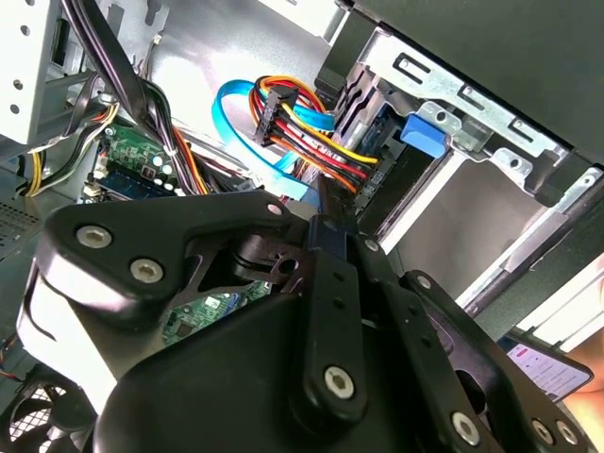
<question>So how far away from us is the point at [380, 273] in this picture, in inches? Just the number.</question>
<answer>4.5</answer>
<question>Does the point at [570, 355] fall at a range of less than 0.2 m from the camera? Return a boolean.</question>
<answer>false</answer>
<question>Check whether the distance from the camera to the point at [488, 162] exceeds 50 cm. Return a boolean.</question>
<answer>false</answer>
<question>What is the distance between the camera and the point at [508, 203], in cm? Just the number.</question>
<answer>18.9</answer>
